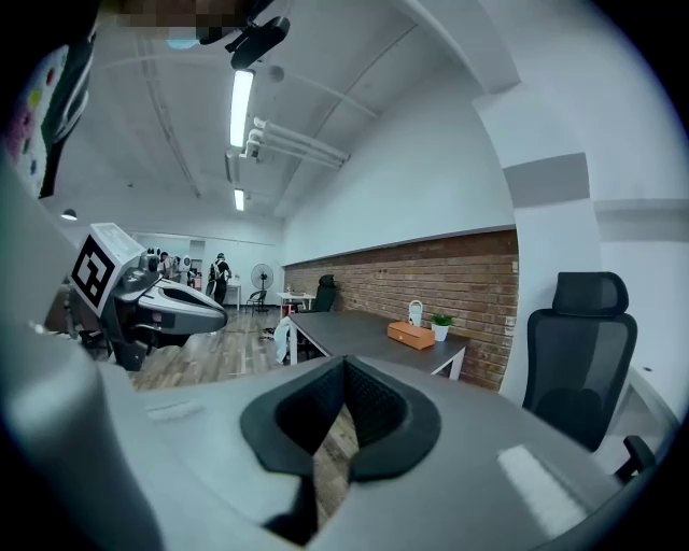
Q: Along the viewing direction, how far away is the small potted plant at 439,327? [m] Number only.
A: 0.876
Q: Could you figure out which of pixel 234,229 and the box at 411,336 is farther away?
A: pixel 234,229
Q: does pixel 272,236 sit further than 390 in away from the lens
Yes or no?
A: no
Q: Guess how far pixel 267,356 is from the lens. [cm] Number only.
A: 201.8
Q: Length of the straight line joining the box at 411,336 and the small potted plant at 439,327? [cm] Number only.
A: 21.5
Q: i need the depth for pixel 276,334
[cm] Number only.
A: 215.3
